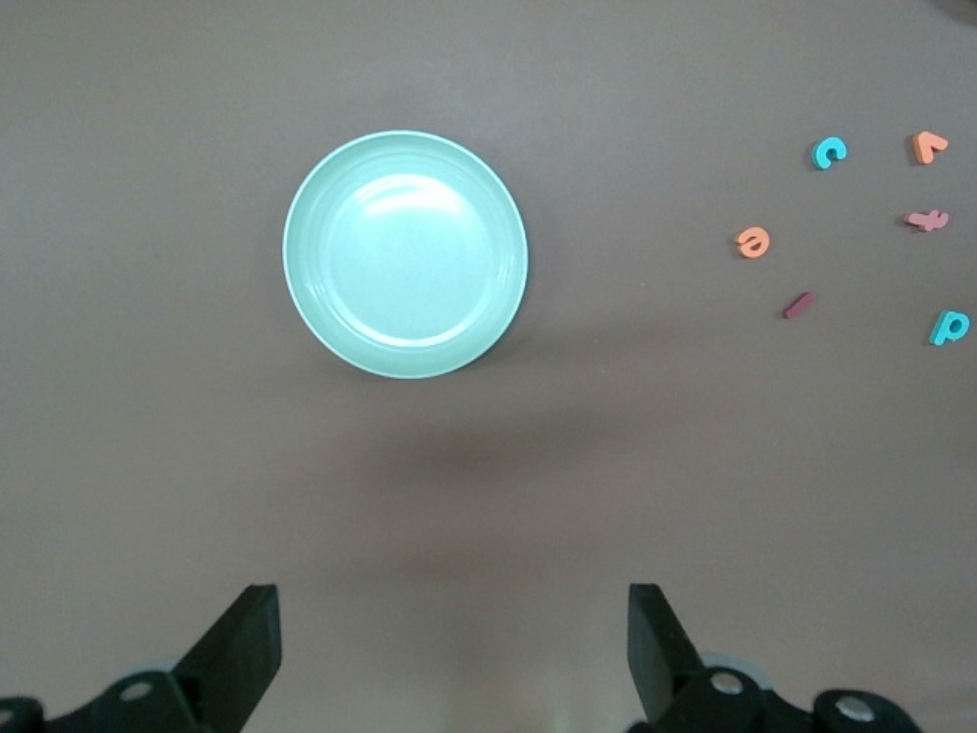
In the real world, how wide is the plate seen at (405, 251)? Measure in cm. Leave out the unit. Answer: 19.7
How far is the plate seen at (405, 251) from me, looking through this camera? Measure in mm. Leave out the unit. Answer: 495
